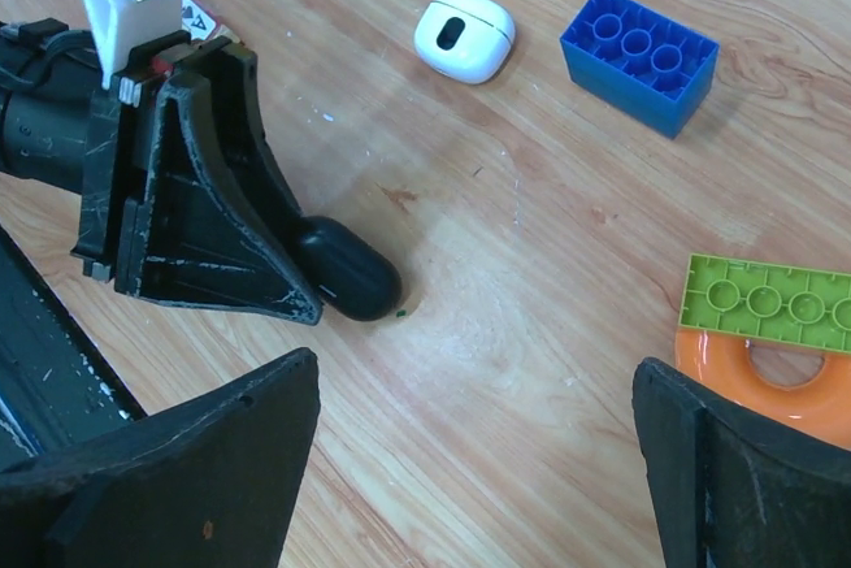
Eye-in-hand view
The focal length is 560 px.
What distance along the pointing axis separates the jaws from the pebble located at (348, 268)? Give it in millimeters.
~104 millimeters.
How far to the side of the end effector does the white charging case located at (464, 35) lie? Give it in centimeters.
Left: 1.2 centimeters.
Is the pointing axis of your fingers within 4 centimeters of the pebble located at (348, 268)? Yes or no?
No.
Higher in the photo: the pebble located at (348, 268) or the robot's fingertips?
The pebble located at (348, 268).
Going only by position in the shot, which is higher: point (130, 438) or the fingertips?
The fingertips.
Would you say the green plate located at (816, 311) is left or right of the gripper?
Right.
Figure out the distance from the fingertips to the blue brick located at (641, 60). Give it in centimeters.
~17.6 centimeters.
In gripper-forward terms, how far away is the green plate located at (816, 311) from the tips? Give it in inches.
~2.2 inches.
